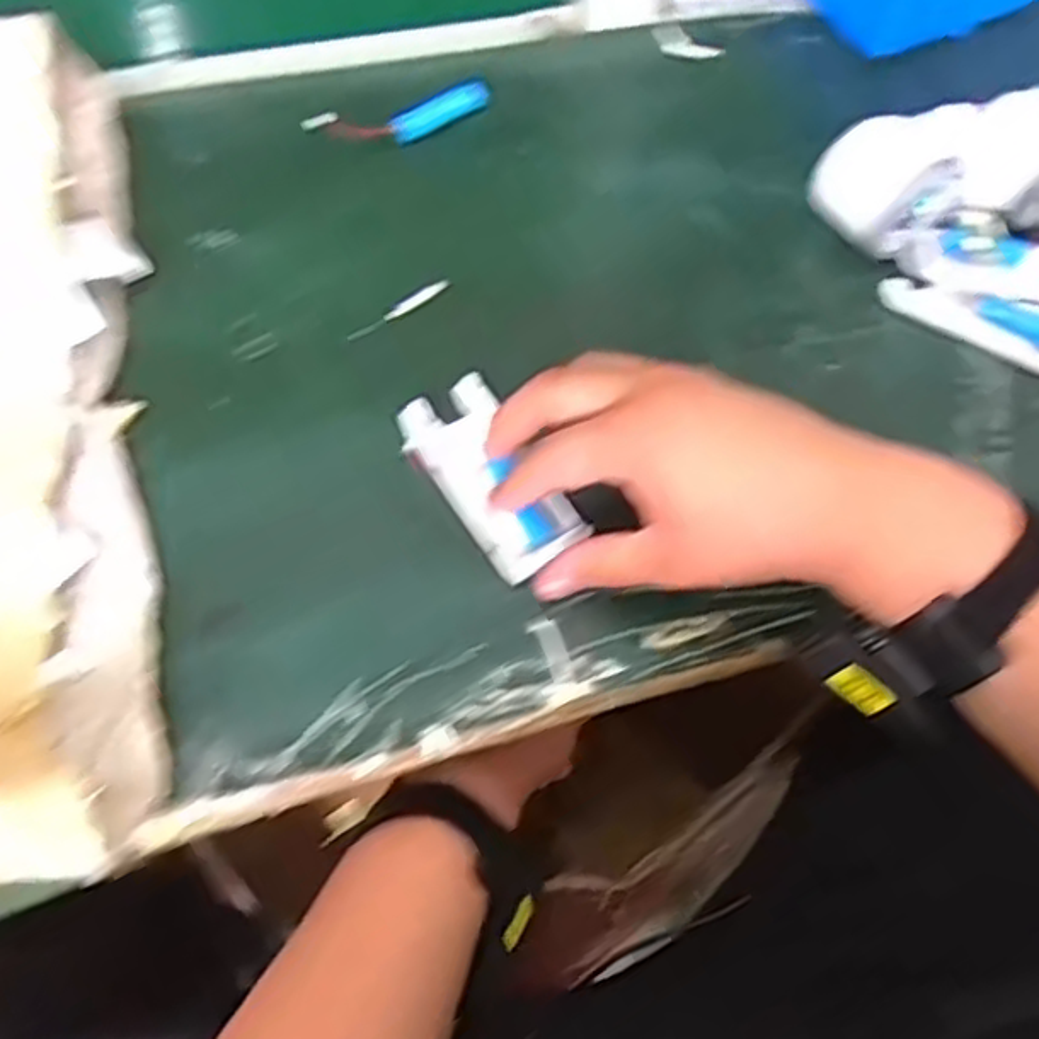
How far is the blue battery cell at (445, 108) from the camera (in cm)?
57.3
